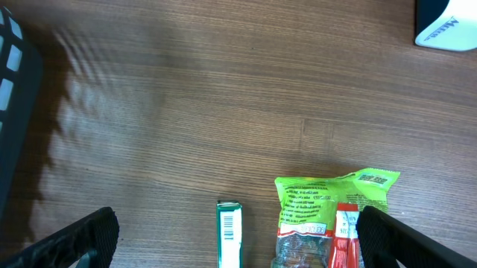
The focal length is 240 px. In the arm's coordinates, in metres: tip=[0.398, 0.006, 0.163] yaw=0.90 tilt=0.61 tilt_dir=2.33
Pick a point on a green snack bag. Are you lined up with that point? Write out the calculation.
Green snack bag: pixel (310, 196)
Spot straight below the gripper: (223, 187)
Offset right in the image ≈ 0.085 m
Offset up in the image ≈ -0.006 m
Image right, in the arm's axes = (cos(yaw), sin(yaw)) = (cos(0.90), sin(0.90)) = (0.622, 0.783)
Image up, in the arm's axes = (-sin(yaw), cos(yaw)) = (-0.783, 0.622)
Move = offset right · image right + offset up · image up = 0.085 · (0.622, 0.783) + (-0.006) · (-0.783, 0.622) = (0.058, 0.063) m
Goal = tip + move = (0.398, 0.006) + (0.058, 0.063) = (0.456, 0.069) m
Distance to move = √(0.058² + 0.063²) = 0.086 m
Lined up (within 0.02 m)? 0.086 ≥ 0.02, so no
